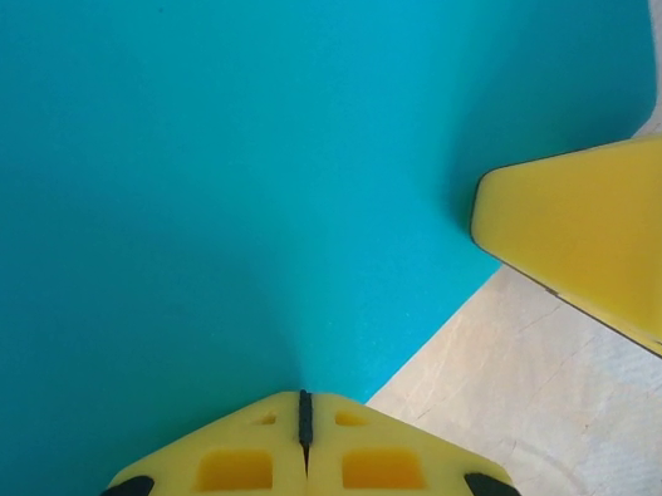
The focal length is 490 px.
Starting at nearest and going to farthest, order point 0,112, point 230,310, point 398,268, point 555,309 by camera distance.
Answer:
point 0,112, point 230,310, point 398,268, point 555,309

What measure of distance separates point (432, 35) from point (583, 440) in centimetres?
17.3

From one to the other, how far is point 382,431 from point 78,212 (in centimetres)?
5.3

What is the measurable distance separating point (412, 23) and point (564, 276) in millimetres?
53

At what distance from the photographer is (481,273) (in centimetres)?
12.7

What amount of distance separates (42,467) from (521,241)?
86 millimetres

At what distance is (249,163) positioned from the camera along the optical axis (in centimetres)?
7.6

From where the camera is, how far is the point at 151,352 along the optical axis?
72 mm

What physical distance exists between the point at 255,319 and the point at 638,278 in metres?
0.061

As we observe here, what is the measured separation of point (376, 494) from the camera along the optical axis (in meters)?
0.060

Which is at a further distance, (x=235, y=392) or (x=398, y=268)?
(x=398, y=268)

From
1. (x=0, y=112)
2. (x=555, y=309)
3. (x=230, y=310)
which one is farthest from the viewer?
(x=555, y=309)

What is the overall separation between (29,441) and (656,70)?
0.206 metres

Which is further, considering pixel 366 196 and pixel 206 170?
pixel 366 196

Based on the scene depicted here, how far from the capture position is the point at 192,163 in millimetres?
70

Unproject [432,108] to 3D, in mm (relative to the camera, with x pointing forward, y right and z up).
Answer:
(102, 21, 29)

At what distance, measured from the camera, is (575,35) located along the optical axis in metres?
0.134

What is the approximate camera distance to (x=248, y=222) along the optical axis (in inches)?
3.07

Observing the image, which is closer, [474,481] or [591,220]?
[474,481]

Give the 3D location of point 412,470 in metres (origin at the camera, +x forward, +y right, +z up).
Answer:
(0.070, 0.011, -0.031)

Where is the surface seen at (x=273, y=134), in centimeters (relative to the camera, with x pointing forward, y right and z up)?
(7.8, -0.9, 1.8)

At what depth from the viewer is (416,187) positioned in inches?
4.07

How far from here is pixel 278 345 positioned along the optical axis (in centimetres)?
8.7
